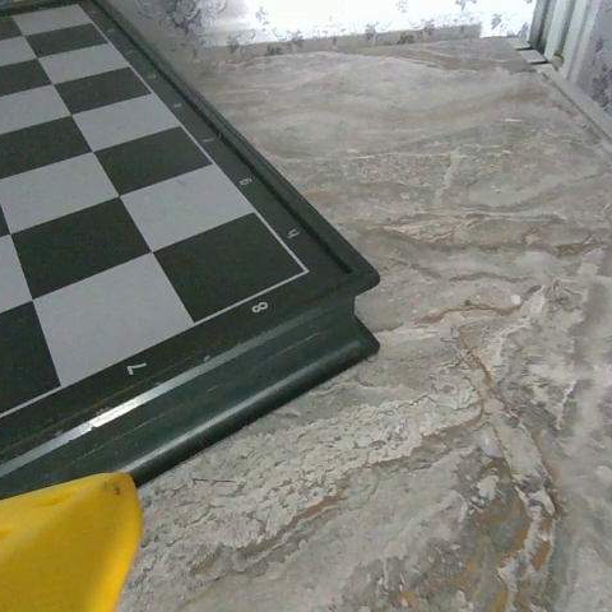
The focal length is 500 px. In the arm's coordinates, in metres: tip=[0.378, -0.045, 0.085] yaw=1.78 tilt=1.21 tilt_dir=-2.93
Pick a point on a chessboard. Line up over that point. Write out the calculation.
Chessboard: pixel (165, 293)
Where the gripper would land: (386, 591)
Error right in the image: about -0.070 m
Error up in the image: about 0.077 m
Image right, in the arm's axes = (cos(yaw), sin(yaw)) = (cos(1.78), sin(1.78)) = (-0.208, 0.978)
Image up, in the arm's axes = (-sin(yaw), cos(yaw)) = (-0.978, -0.208)
Move = error right * image right + error up * image up = -0.070 * (-0.208, 0.978) + 0.077 * (-0.978, -0.208) = (-0.061, -0.084) m
Goal = tip + move = (0.378, -0.045) + (-0.061, -0.084) = (0.317, -0.129) m
Length of the move = sqrt((-0.061)^2 + (-0.084)^2) = 0.104 m
Already lined up (within 0.02 m)? 0.104 >= 0.02, so no
